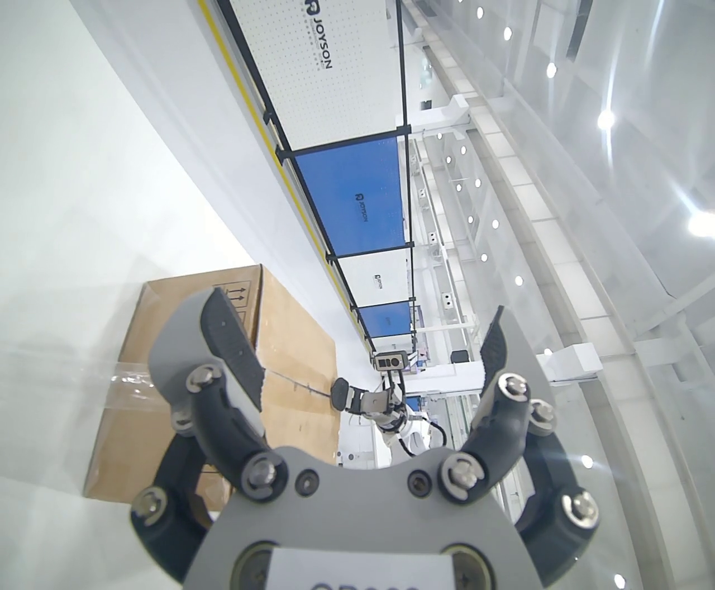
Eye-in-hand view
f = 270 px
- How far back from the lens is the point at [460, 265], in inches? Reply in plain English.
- The range from the camera to the point at [460, 265] is 287.3 in.
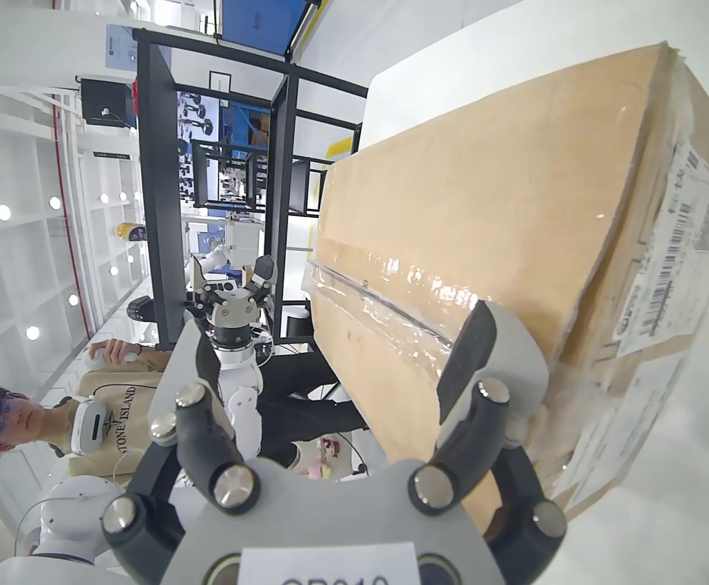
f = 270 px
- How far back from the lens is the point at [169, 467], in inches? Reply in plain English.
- The range from the camera to the point at [169, 467] is 2.8 in.
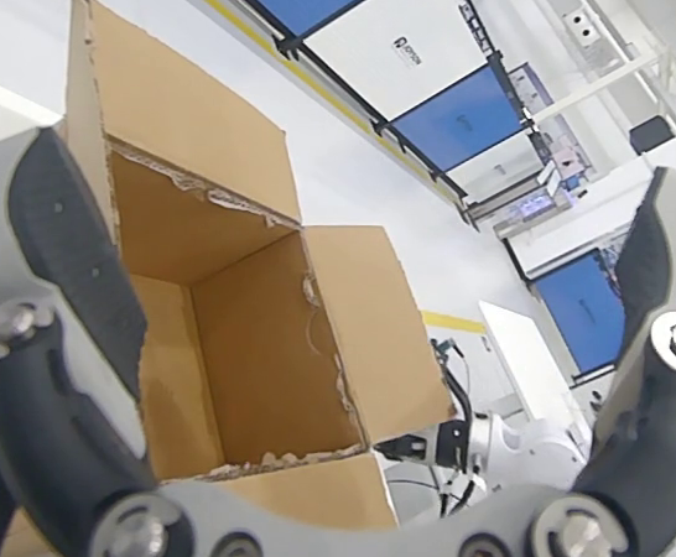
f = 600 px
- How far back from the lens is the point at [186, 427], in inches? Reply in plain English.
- The range from the camera to the point at [186, 427] is 24.2 in.
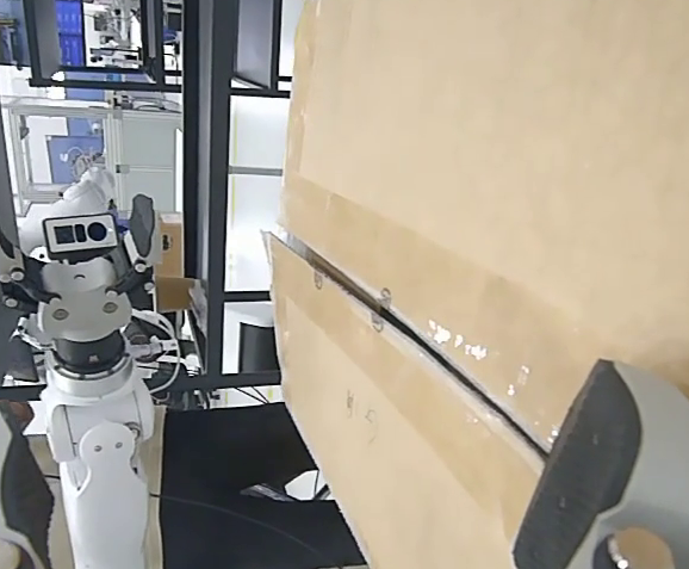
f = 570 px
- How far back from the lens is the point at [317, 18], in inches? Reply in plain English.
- The range from the camera to the point at [317, 18] is 10.8 in.
